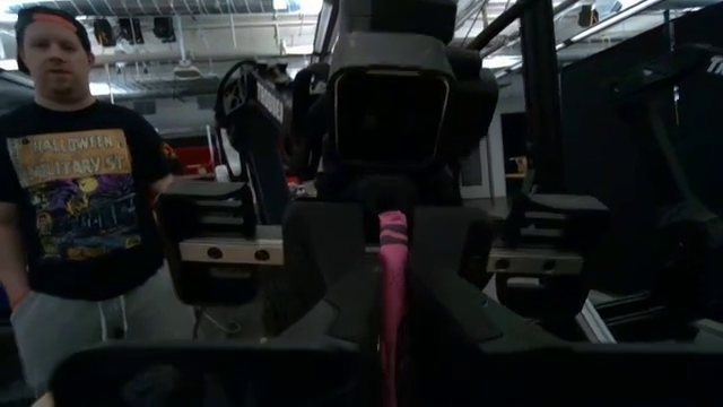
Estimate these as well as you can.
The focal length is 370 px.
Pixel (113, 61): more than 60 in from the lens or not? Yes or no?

Yes.

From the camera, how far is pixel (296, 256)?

I'd say 13.7 cm.

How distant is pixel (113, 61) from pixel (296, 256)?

Roughly 476.4 cm.

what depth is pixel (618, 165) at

That's 126.9 cm.

